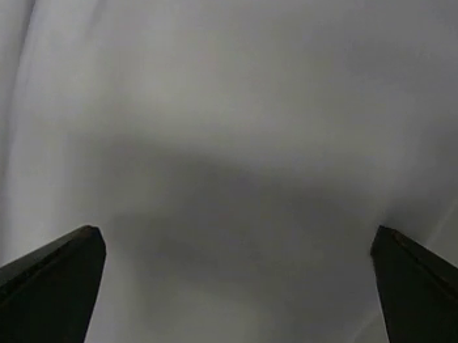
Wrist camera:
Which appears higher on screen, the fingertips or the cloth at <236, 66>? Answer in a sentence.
In the image, the cloth at <236, 66> appears higher than the fingertips.
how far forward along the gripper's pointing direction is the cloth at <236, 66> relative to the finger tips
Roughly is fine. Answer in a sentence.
To be level with the cloth at <236, 66>, the gripper must still advance 0.03 m.
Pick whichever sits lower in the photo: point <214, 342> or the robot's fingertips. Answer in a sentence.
In the photo, point <214, 342> appears lower than the robot's fingertips.
